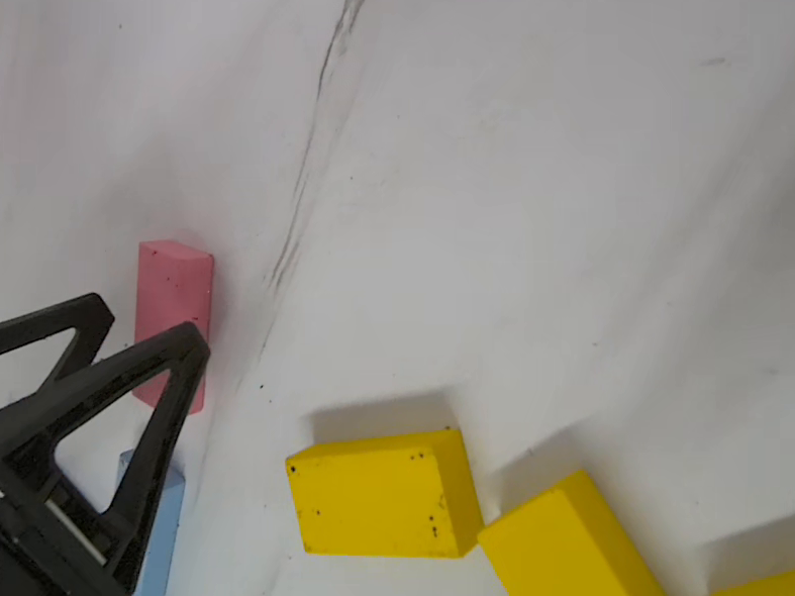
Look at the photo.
[request] If the small yellow block at pixel x=383, y=496 and the pink block at pixel x=174, y=269 swapped places, would the small yellow block at pixel x=383, y=496 end up farther right in the picture?
[reply] No
[request] In a copy of this image mirrored left-to-right, is the pink block at pixel x=174, y=269 to the right or left of the small yellow block at pixel x=383, y=496?
[reply] Right
[request] If detections are sorted by top-left-origin y in descending order, which comes first, the small yellow block at pixel x=383, y=496 or the pink block at pixel x=174, y=269?
[reply] The small yellow block
